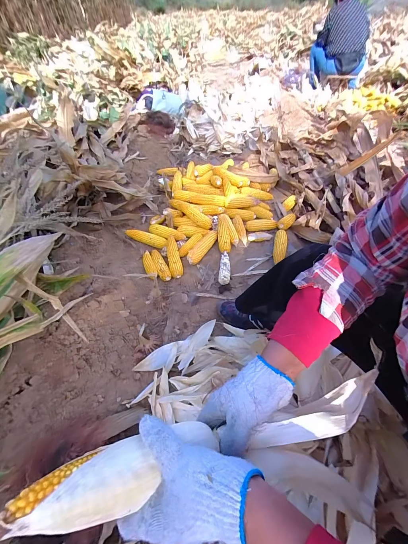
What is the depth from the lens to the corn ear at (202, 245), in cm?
108.3
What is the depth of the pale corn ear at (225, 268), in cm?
102.2
